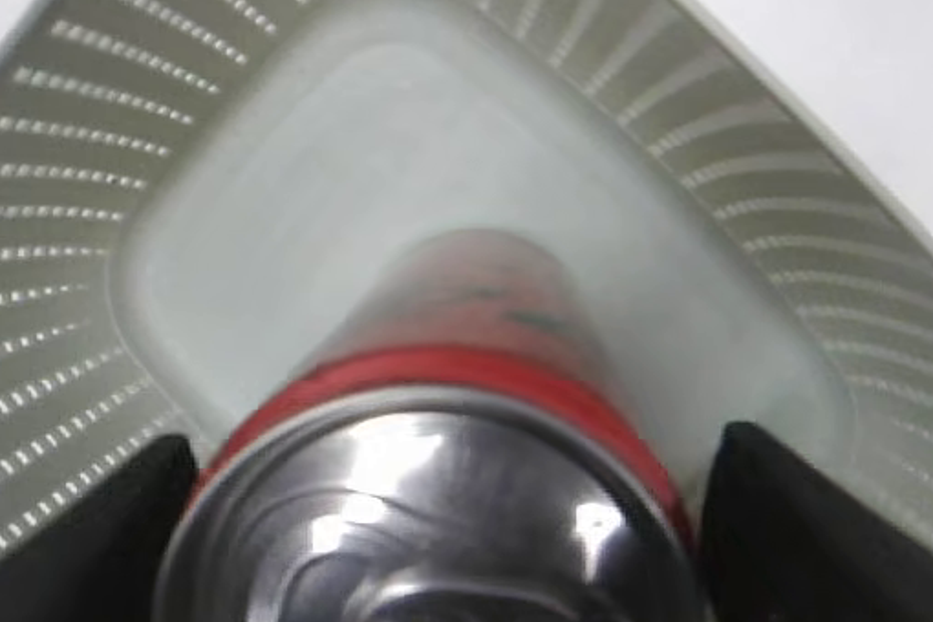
What left/right and up/down correction puts the basket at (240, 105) dead ahead of the jaws? Answer: 5.3 centimetres left; 2.7 centimetres up
Tool tip moves 9.3 centimetres along its heading. Still short of the basket afterwards? Answer: yes
